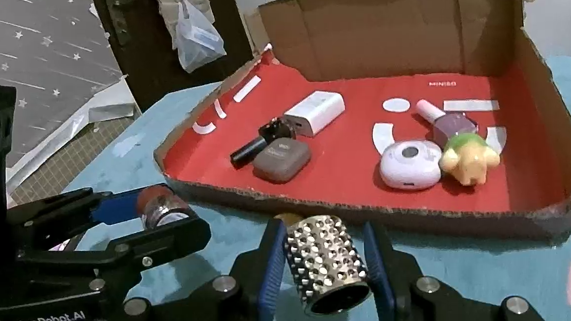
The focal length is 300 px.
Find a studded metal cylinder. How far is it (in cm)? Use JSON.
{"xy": [329, 273], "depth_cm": 9.1}
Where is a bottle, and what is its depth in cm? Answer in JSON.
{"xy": [453, 123], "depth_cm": 25.7}
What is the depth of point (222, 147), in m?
0.334
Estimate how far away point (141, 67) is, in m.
1.016
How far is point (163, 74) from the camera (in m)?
1.125
